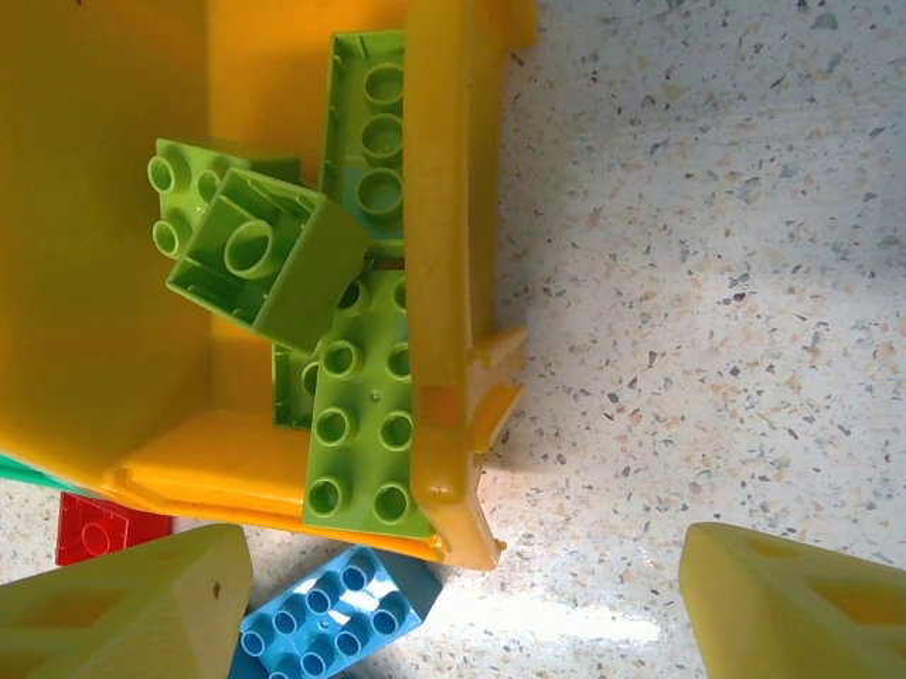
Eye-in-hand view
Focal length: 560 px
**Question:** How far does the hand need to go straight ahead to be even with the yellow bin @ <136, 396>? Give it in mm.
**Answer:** Still 70 millimeters.

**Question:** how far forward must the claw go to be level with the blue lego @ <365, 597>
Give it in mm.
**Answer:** 51 millimeters in the pointing direction.

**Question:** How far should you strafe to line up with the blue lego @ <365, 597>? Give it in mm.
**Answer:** Maybe 30 millimeters left.

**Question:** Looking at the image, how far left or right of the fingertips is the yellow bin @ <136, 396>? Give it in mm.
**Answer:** 95 millimeters left, more or less.

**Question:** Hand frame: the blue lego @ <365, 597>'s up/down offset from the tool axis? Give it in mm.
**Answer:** 75 millimeters down in the wrist view.

